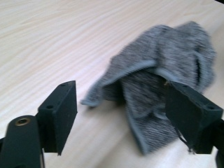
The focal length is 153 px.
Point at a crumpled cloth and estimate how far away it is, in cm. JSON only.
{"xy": [163, 80], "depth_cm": 12.8}
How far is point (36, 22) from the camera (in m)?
0.264
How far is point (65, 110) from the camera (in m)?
0.081
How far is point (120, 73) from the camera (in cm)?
14.5
